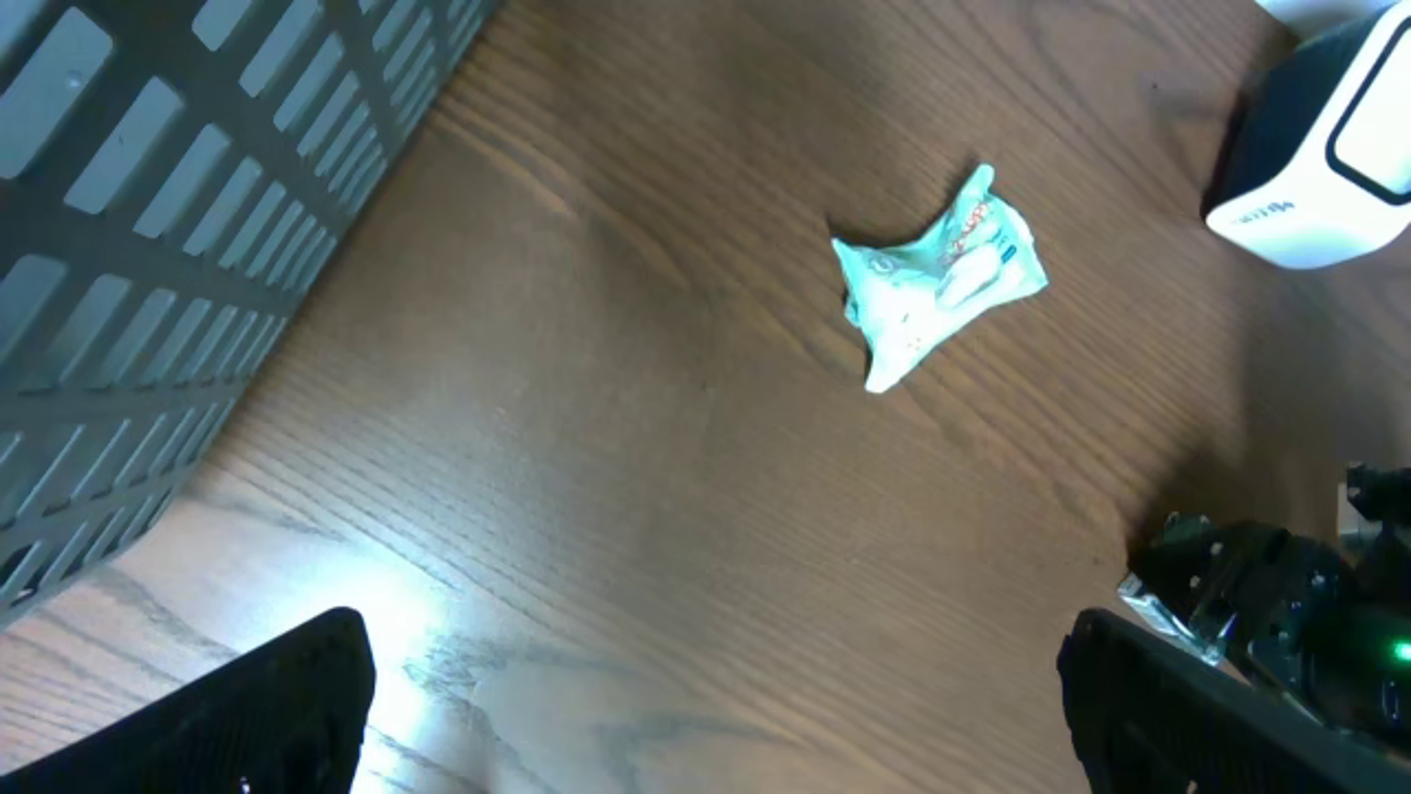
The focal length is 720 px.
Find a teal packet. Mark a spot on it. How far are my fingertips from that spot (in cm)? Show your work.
Where the fingertips would meet: at (703, 652), depth ≈ 9.5 cm
Teal packet: at (929, 283), depth ≈ 36.2 cm
Forward = object depth − fingertip depth = 36.2 − 9.5 = 26.7 cm
Right of the fingertips ≈ 11.1 cm
Down from the fingertips ≈ -9.2 cm
Distance = √(forward² + right² + down²) = √(26.7² + 11.1² + (-9.2)²) = 30.3 cm
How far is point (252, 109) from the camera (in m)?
0.170
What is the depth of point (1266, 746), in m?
0.061
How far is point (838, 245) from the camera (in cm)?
37.5
